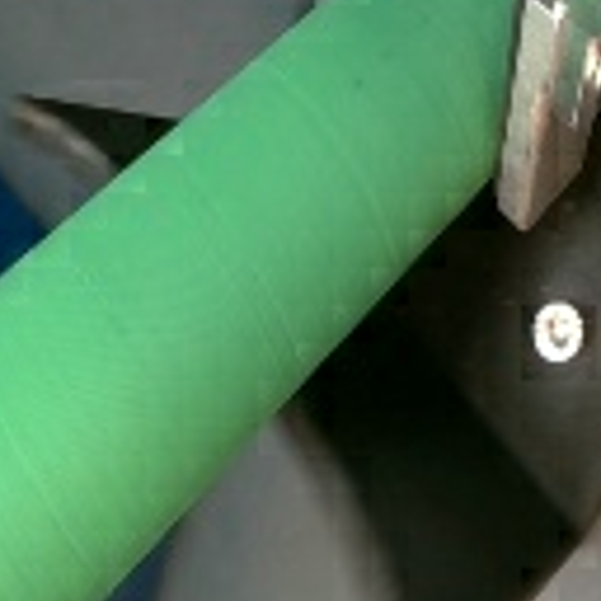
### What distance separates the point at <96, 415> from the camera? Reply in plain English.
Depth: 116 millimeters.

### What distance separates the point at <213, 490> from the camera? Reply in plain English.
Roughly 236 millimeters.

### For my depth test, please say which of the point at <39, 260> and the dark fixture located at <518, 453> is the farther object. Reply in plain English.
It would be the dark fixture located at <518, 453>.

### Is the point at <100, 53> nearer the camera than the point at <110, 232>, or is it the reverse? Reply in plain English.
The point at <110, 232>.

